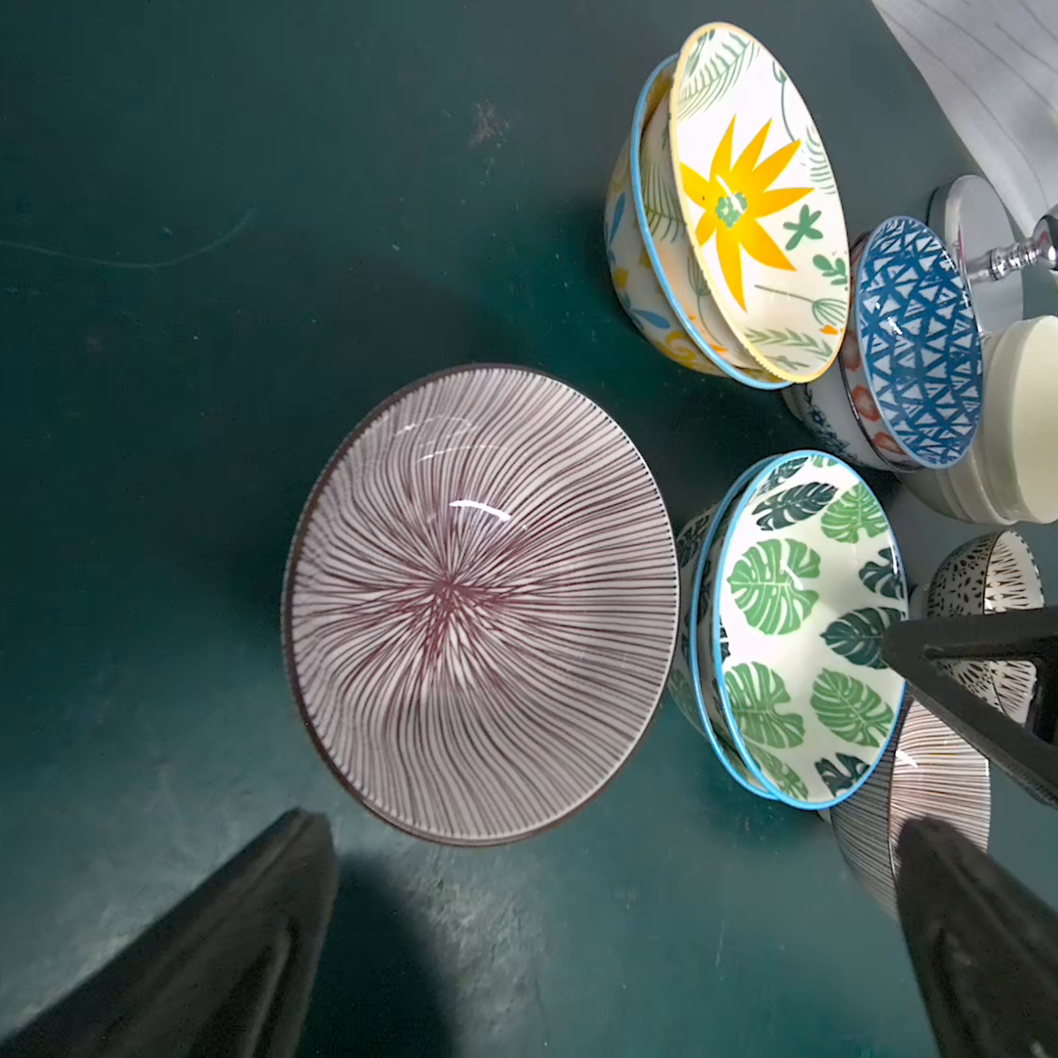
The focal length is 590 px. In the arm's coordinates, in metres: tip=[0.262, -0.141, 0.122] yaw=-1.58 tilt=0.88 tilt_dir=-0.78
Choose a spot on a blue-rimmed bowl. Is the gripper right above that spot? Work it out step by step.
Blue-rimmed bowl: at (804, 601)
Spot straight below the gripper: (423, 752)
Offset right in the image: about 0.179 m
Offset up in the image: about 0.034 m
Image right, in the arm's axes = (cos(yaw), sin(yaw)) = (cos(-1.58), sin(-1.58)) = (-0.009, -1.000)
Image up, in the arm's axes = (-sin(yaw), cos(yaw)) = (1.000, -0.009)
Move = offset right * image right + offset up * image up = 0.179 * (-0.009, -1.000) + 0.034 * (1.000, -0.009) = (0.032, -0.179) m
Target = tip + move = (0.262, -0.141) + (0.032, -0.179) = (0.294, -0.320) m
Distance to move = sqrt(0.032^2 + (-0.179)^2) = 0.182 m
Lined up (within 0.02 m)? 0.182 >= 0.02, so no
